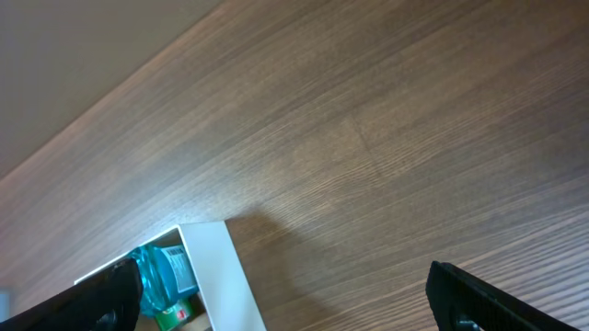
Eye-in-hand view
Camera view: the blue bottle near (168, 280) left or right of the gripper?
Left
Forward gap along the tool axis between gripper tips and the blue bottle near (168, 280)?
About 18.1 cm
